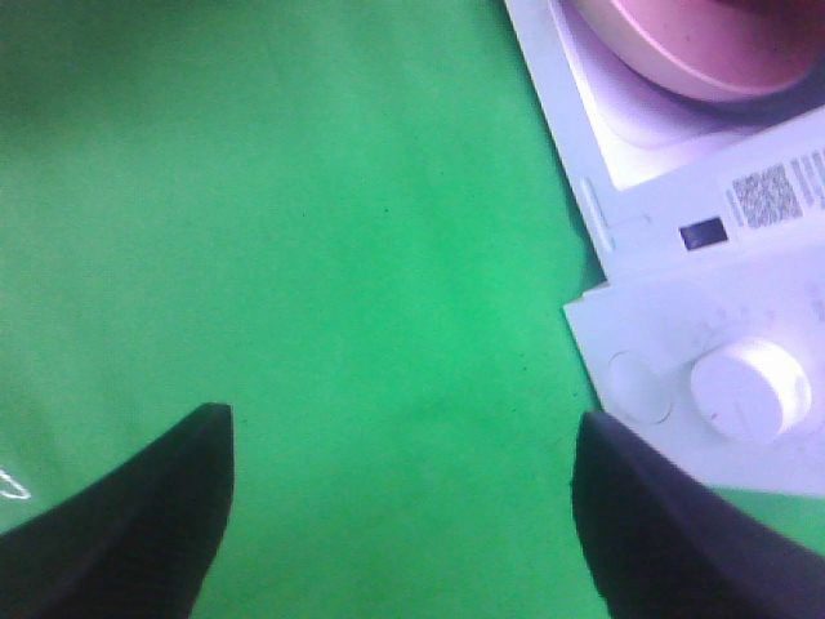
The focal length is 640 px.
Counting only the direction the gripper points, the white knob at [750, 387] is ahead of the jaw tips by 3.8 inches.
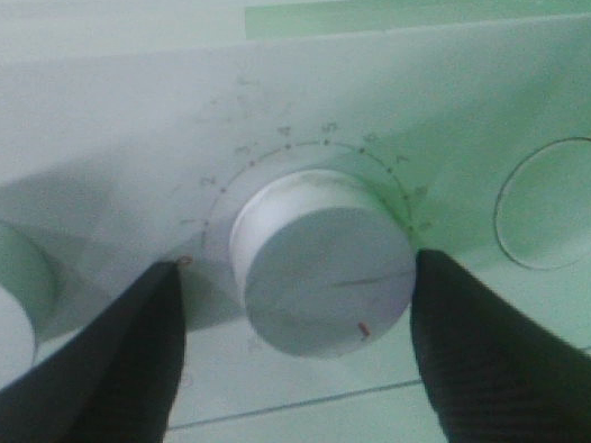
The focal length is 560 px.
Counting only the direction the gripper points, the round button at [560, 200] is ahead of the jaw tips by 0.6 inches.
